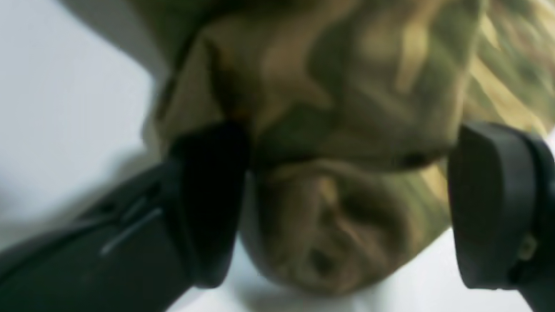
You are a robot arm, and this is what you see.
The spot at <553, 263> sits 0.066 m from the camera.
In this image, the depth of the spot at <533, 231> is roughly 0.070 m.
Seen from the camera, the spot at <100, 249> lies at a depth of 0.071 m.
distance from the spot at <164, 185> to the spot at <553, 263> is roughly 0.079 m
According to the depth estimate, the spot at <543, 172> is 0.068 m from the camera.
